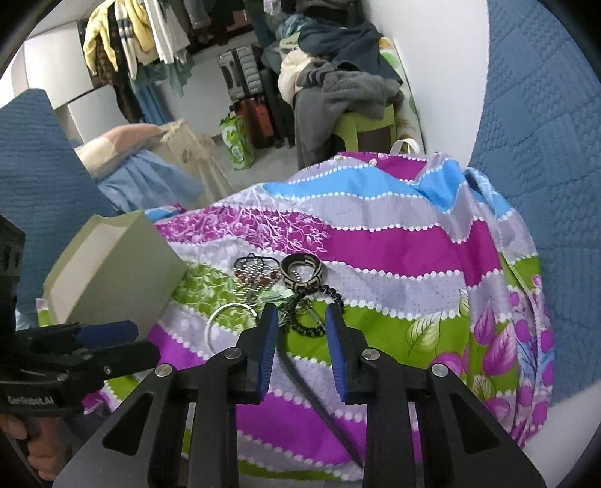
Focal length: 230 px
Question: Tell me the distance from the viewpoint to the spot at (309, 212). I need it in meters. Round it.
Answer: approx. 0.32 m

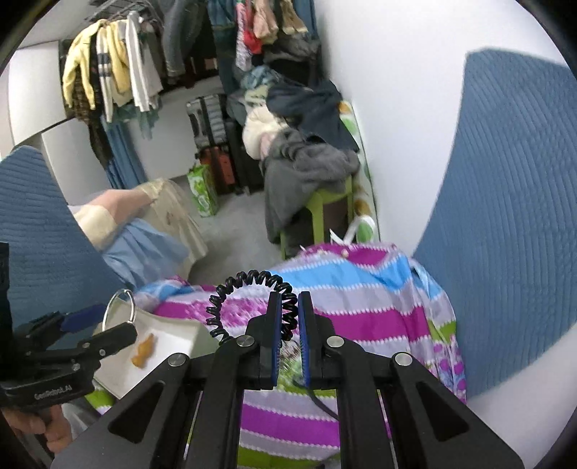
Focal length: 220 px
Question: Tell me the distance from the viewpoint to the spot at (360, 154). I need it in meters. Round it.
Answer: approx. 0.86 m

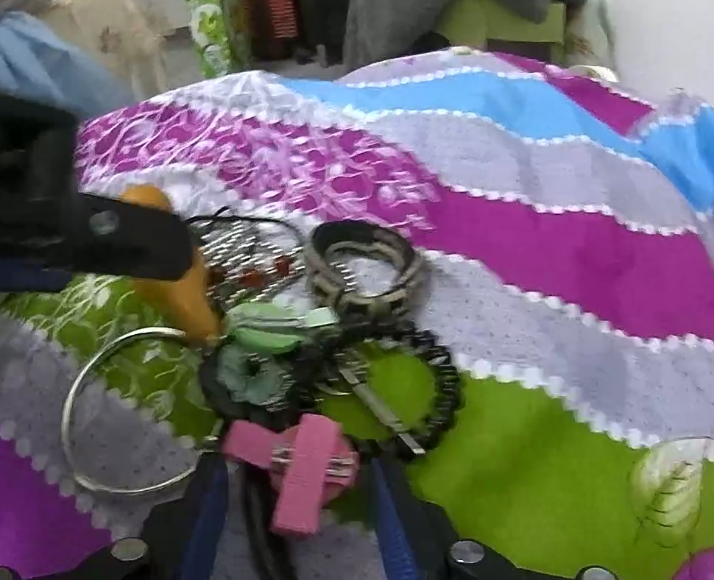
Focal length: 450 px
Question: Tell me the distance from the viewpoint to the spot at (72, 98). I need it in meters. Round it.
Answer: approx. 0.51 m

